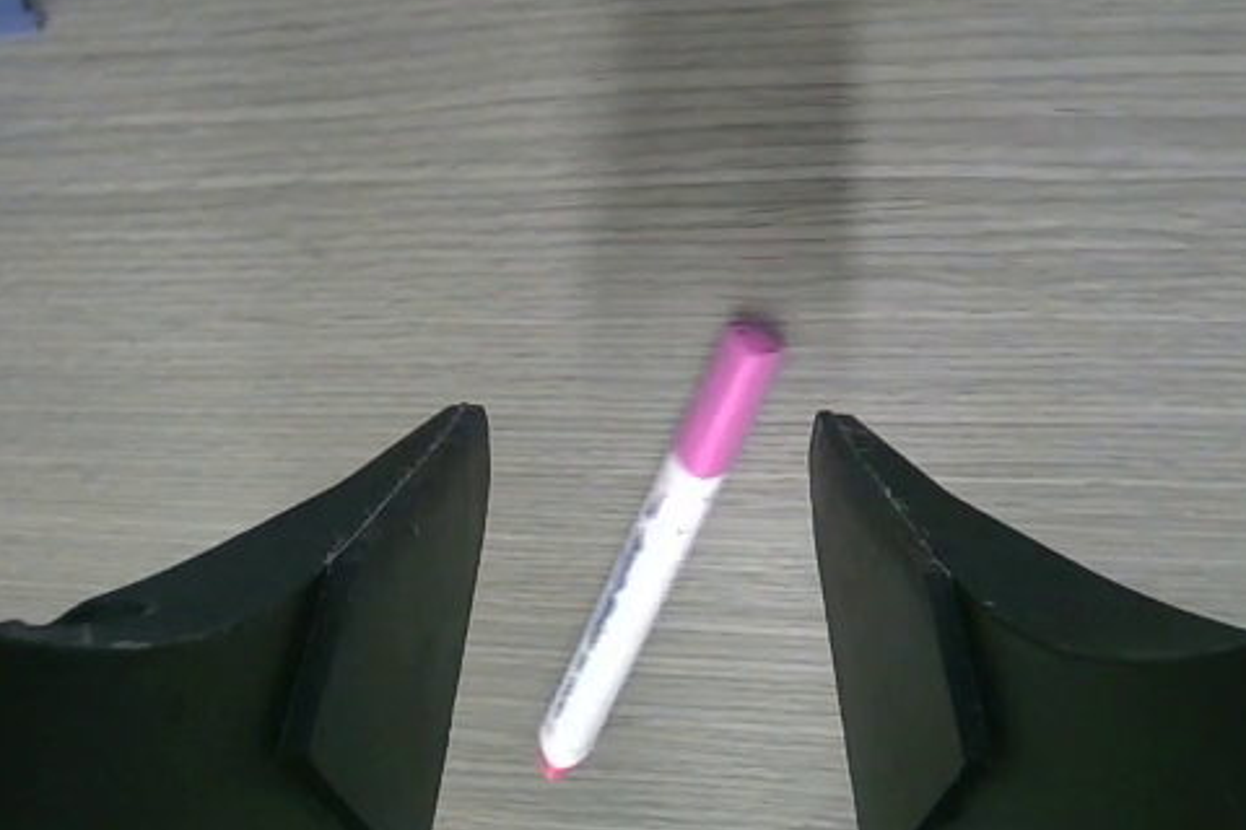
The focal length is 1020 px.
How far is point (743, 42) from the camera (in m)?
0.189
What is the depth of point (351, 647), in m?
0.086
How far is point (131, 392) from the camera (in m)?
0.238
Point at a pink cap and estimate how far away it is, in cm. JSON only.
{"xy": [720, 421], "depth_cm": 20.4}
